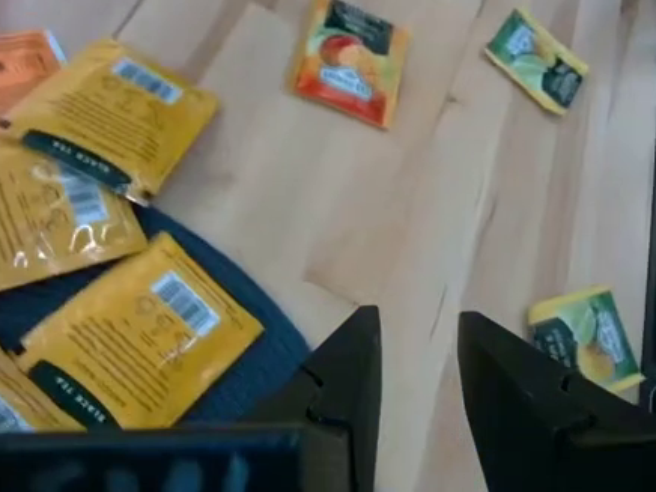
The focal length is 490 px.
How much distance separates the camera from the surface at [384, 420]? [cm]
Roughly 23.8 cm
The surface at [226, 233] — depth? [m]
Roughly 0.243 m
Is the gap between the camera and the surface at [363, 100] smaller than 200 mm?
Nope
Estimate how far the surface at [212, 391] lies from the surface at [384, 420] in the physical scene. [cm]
Roughly 8.3 cm
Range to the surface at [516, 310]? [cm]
Roughly 28.0 cm
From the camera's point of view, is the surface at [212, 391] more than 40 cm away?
Nope
